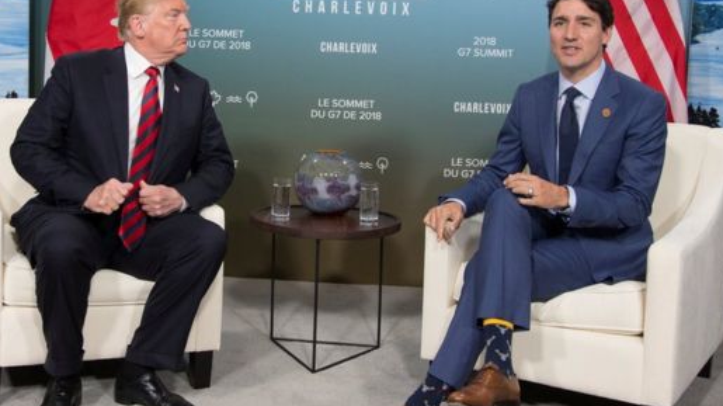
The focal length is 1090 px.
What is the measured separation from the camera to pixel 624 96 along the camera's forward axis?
3.46 meters

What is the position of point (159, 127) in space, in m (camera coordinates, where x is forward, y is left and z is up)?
(3.55, 0.66, 0.25)

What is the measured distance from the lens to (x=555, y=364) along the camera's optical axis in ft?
10.8

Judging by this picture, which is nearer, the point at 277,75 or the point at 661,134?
the point at 661,134

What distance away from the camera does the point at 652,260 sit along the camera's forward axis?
309cm

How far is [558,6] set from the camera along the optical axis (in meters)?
3.50

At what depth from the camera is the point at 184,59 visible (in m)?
5.03

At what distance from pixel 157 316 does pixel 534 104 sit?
1386 millimetres

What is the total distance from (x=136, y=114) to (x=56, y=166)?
1.01 feet

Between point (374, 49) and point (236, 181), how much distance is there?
2.92 ft

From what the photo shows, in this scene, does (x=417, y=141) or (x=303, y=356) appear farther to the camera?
(x=417, y=141)

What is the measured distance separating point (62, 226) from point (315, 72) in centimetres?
200

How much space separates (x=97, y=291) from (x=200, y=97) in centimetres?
77

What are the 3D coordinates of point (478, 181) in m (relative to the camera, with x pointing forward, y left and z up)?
(3.58, -0.38, 0.07)

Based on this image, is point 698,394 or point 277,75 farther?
point 277,75

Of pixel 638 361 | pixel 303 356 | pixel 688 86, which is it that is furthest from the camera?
pixel 688 86

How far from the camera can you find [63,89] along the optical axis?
349cm

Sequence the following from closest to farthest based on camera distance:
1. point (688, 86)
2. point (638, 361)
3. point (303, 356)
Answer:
point (638, 361) < point (303, 356) < point (688, 86)

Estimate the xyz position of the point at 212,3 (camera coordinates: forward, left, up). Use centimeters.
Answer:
(499, 68, 91)

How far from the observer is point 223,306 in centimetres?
464

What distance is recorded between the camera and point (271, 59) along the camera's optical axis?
5.02 metres

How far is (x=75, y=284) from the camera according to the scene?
319 centimetres

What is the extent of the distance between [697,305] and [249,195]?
240 cm
